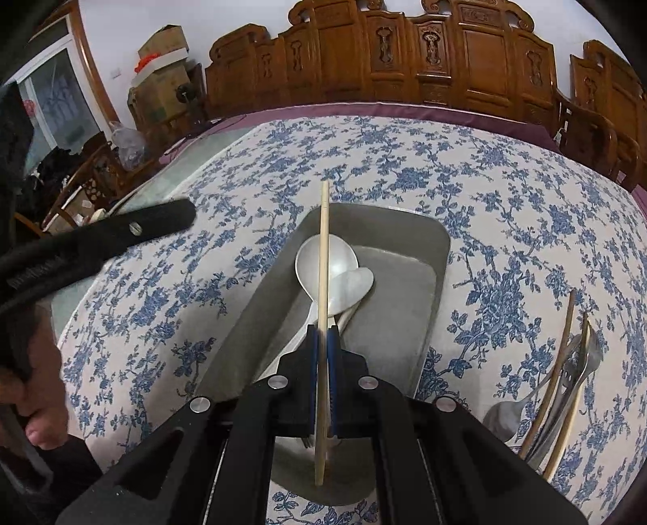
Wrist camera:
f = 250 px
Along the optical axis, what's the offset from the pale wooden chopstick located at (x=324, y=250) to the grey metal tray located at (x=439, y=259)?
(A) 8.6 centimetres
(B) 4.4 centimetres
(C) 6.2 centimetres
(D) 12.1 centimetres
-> B
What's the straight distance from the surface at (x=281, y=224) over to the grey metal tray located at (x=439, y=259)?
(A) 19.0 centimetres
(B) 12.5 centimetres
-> A
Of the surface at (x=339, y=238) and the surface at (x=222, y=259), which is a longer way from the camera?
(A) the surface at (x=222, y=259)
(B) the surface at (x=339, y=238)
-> A
